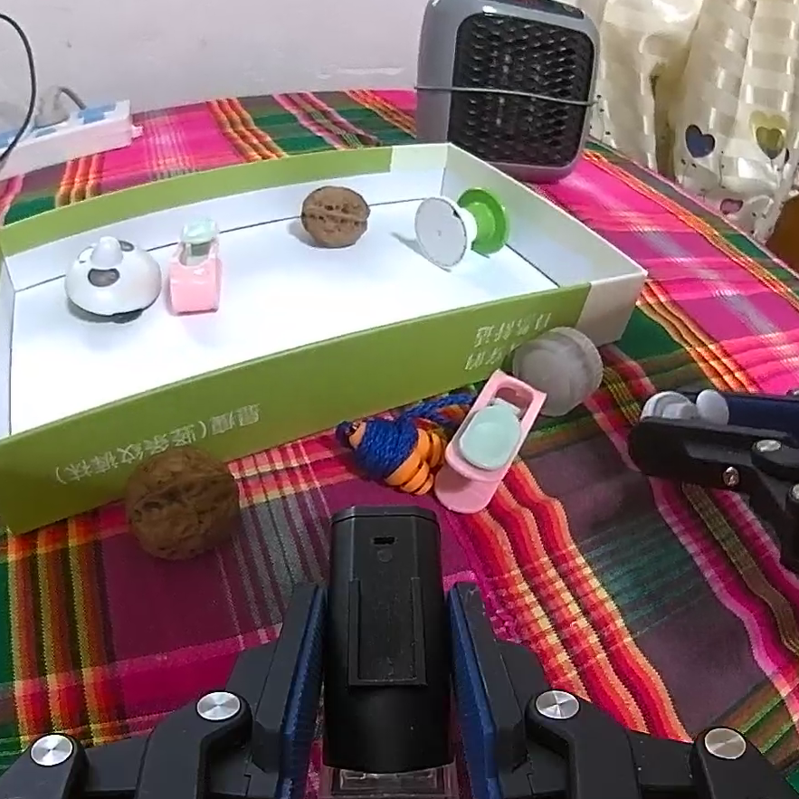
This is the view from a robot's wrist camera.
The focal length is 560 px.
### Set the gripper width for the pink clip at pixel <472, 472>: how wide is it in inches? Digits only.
0.6

